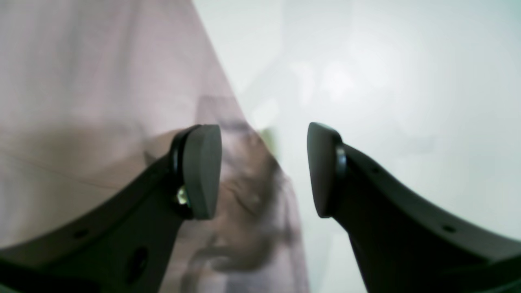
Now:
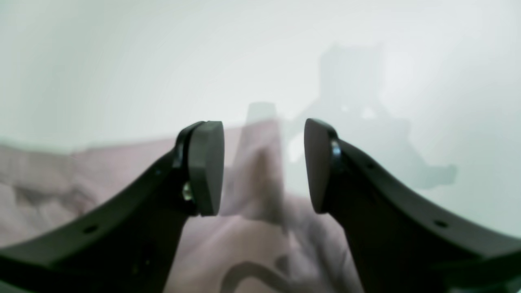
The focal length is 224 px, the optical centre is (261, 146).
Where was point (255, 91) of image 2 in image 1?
hidden
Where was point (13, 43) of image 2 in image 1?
out of view
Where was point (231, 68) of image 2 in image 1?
hidden
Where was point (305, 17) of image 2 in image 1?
hidden
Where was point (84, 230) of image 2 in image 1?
on the gripper
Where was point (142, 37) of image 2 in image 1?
out of view
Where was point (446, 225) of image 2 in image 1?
on the gripper
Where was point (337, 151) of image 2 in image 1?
on the gripper
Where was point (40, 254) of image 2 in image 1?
on the gripper
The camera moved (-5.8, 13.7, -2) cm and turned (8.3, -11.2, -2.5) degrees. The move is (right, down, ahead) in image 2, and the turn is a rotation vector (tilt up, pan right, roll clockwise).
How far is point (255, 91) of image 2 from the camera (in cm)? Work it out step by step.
Match in image 1: hidden, so can't triangulate
Depth by eye ≈ 17.7 cm
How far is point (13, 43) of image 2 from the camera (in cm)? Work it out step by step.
Match in image 1: out of view, so can't triangulate
Depth by eye ≈ 18.8 cm
